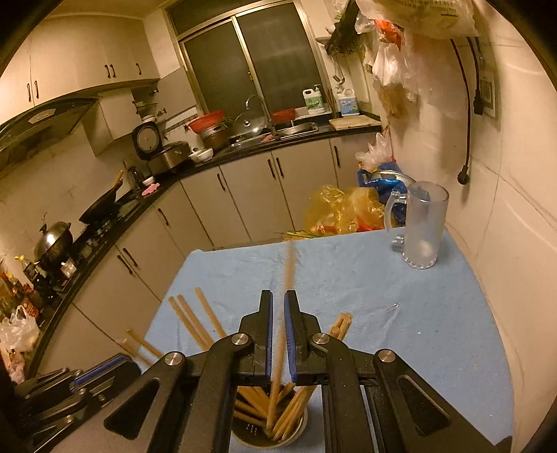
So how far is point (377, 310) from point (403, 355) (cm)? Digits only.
9.4
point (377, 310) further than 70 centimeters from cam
No
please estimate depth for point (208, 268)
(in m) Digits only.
0.532
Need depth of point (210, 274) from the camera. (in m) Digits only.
0.512
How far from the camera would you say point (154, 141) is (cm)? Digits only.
139.6
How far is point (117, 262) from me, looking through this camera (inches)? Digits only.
34.0
